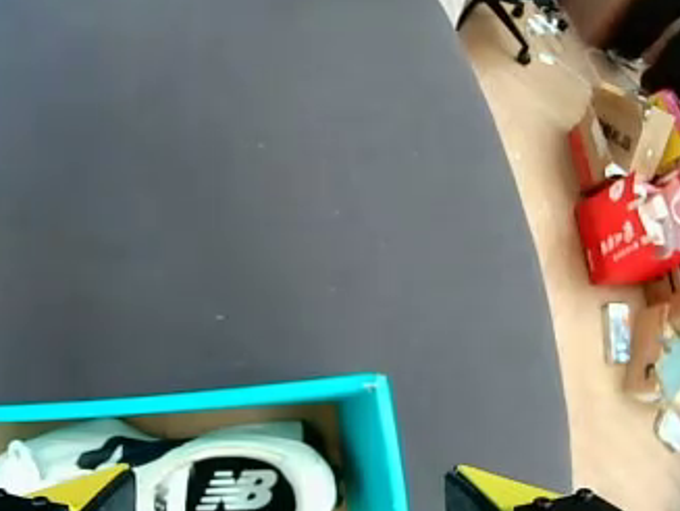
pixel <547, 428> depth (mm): 383
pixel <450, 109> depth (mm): 482
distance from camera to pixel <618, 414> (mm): 1236
